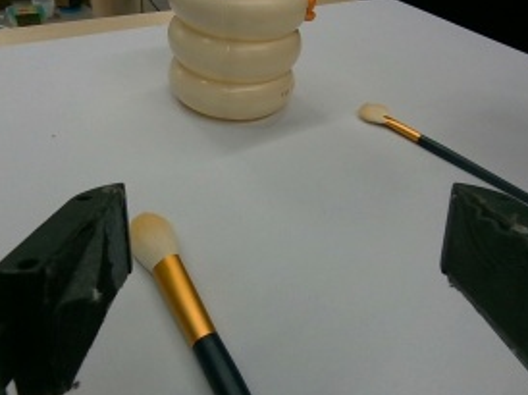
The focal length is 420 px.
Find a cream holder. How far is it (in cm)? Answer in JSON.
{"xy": [241, 2], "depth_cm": 26.8}
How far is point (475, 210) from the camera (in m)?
0.085
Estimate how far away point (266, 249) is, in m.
0.233
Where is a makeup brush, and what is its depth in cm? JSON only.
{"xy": [374, 114], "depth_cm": 35.1}
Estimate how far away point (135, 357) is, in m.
0.176
